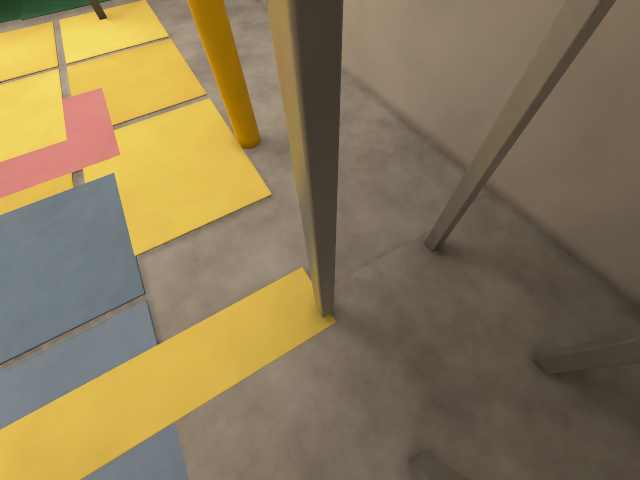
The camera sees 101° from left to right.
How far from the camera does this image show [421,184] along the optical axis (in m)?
0.998

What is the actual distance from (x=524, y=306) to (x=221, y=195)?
1032 mm

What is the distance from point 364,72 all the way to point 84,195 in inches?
51.70

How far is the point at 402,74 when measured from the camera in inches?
42.98

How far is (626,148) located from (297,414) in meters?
0.987

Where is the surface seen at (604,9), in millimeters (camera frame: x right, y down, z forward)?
(347, -282, 326)

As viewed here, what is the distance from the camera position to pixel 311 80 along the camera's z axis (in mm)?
197

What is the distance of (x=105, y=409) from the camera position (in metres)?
0.649

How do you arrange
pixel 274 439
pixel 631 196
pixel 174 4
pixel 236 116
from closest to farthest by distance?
pixel 274 439 < pixel 631 196 < pixel 236 116 < pixel 174 4

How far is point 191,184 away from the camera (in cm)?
102.9

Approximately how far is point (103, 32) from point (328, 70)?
2471 mm

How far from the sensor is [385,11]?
1.025 m

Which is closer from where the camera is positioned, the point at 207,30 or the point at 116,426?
the point at 116,426

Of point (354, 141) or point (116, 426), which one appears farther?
point (354, 141)

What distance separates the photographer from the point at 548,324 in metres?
0.717

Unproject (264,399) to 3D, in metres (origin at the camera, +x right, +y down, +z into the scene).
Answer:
(-0.135, 0.389, 0.650)

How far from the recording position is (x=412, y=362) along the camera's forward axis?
2.234ft

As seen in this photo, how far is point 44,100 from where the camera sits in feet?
4.494

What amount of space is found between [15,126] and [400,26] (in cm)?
178.2

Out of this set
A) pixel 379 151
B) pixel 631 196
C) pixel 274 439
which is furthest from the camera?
pixel 379 151

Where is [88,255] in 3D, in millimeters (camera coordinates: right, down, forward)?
(-764, 51, 880)

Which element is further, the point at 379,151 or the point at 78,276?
the point at 379,151

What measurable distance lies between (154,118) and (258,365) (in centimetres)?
123.0
